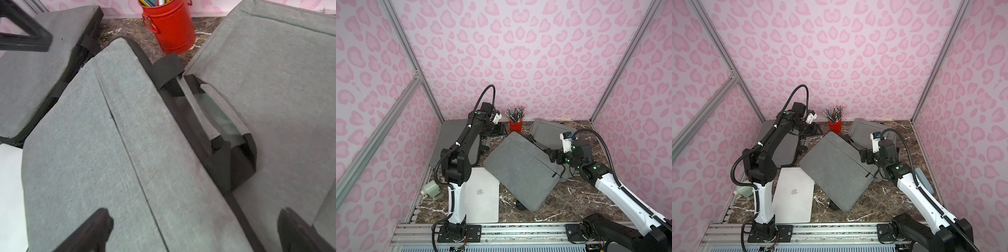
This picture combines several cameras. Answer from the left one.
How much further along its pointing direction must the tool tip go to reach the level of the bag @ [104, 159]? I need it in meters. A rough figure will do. 0.12 meters
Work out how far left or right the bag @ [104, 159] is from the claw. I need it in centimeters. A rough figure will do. left 11 centimeters
